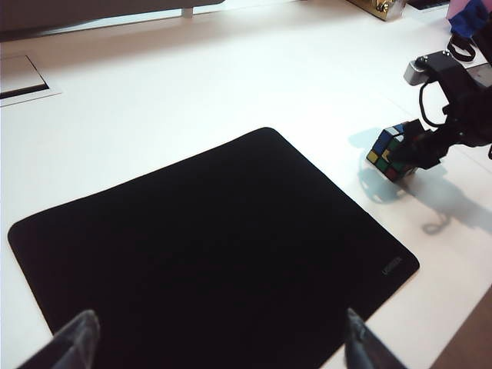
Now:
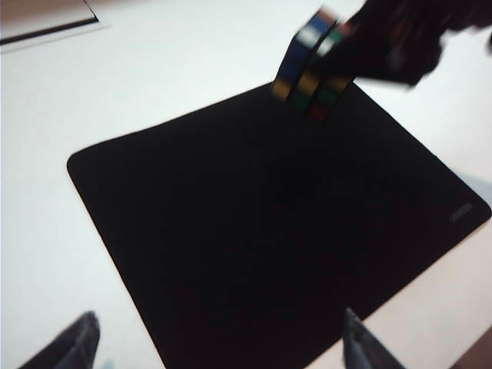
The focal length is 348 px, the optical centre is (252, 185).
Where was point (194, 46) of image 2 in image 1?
[144, 113]
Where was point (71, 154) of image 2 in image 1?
[14, 223]
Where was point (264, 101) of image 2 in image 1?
[211, 165]
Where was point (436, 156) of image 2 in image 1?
[367, 212]
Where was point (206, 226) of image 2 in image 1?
[153, 293]
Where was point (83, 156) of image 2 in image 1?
[26, 223]
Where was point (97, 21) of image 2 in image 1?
[47, 88]
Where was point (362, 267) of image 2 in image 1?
[306, 325]
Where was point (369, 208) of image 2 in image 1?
[311, 266]
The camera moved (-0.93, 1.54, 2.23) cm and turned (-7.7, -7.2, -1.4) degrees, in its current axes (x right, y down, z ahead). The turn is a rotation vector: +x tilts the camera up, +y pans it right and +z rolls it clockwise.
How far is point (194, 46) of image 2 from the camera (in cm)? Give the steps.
In image 1: (144, 113)
Lens distortion: small
With the camera's turn undone = (144, 113) rotated by (7.7, 7.2, 1.4) degrees = (190, 63)
Parallax in y = 63 - 46 = 17 px
Pixels from centre = 63 - 185 = -122 px
Depth = (focal length * move down - pixels from centre * move ahead) / parallax = (348 * 1.54 - (-122) * 2.23) / 17 = (535.92 - (-272.06)) / 17 = 807.98 / 17 = 47.5 cm
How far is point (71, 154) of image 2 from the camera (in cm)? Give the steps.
In image 1: (14, 223)
Lens distortion: small
With the camera's turn undone = (14, 223) rotated by (7.7, 7.2, 1.4) degrees = (74, 170)
Parallax in y = 170 - 154 = 16 px
Pixels from centre = 170 - 185 = -15 px
Depth = (focal length * move down - pixels from centre * move ahead) / parallax = (348 * 1.54 - (-15) * 2.23) / 16 = (535.92 - (-33.45)) / 16 = 569.37 / 16 = 35.6 cm
